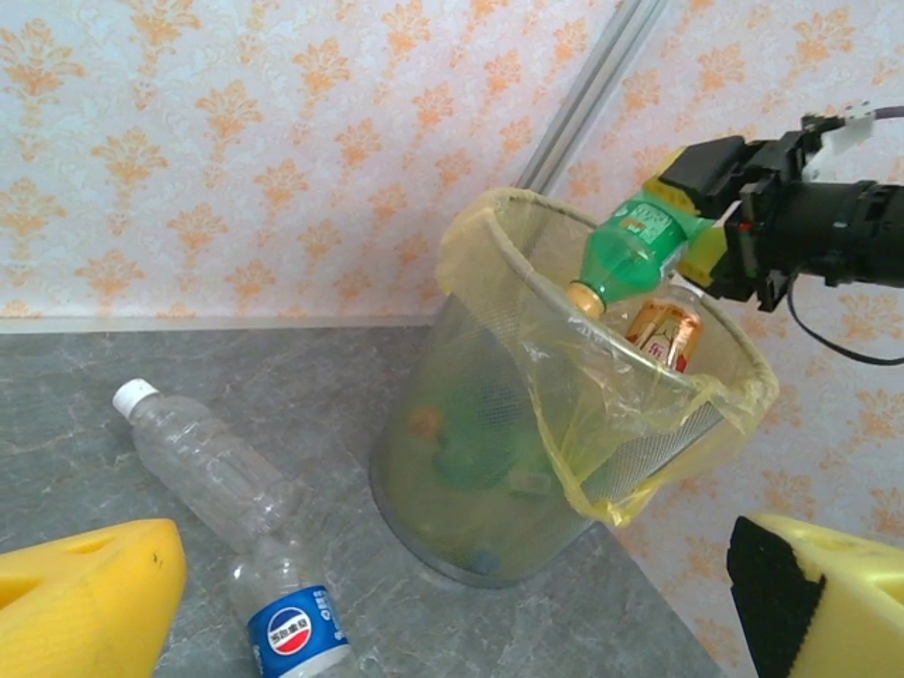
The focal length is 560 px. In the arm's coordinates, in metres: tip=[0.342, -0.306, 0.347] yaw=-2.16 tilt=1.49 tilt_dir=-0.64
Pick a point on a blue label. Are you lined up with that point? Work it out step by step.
Blue label: pixel (290, 622)
Where the gripper would land if it went straight down: below the image
Error right in the image ≈ 0.031 m
Error up in the image ≈ 0.141 m
Image right, in the arm's axes = (cos(yaw), sin(yaw)) = (cos(-2.16), sin(-2.16)) = (-0.556, -0.831)
Image up, in the arm's axes = (-sin(yaw), cos(yaw)) = (0.831, -0.556)
Move = error right · image right + error up · image up = 0.031 · (-0.556, -0.831) + 0.141 · (0.831, -0.556) = (0.100, -0.104) m
Target = tip + move = (0.342, -0.306) + (0.100, -0.104) = (0.442, -0.410) m
Distance to move = √(0.100² + (-0.104)²) = 0.144 m
Lined up (within 0.02 m)? 0.144 ≥ 0.02, so no
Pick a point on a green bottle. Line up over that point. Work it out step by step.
Green bottle: pixel (633, 243)
Where the gripper would land if it went straight down: below the image
Error right in the image ≈ 0.137 m
Error up in the image ≈ 0.292 m
Image right, in the arm's axes = (cos(yaw), sin(yaw)) = (cos(-2.16), sin(-2.16)) = (-0.556, -0.831)
Image up, in the arm's axes = (-sin(yaw), cos(yaw)) = (0.831, -0.556)
Move = error right · image right + error up · image up = 0.137 · (-0.556, -0.831) + 0.292 · (0.831, -0.556) = (0.166, -0.276) m
Target = tip + move = (0.342, -0.306) + (0.166, -0.276) = (0.508, -0.582) m
Distance to move = √(0.166² + (-0.276)²) = 0.322 m
Lined up to begin with (within 0.02 m)? 0.322 ≥ 0.02, so no
